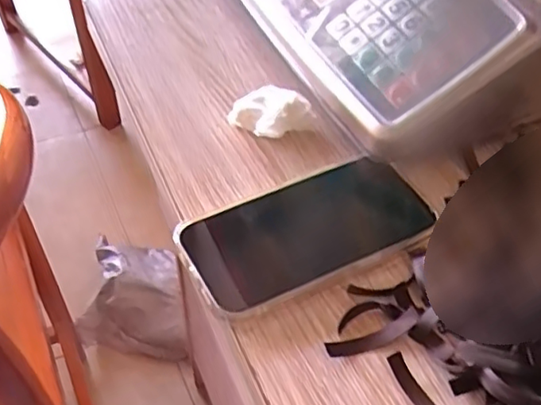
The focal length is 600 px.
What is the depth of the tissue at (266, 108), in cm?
41.0
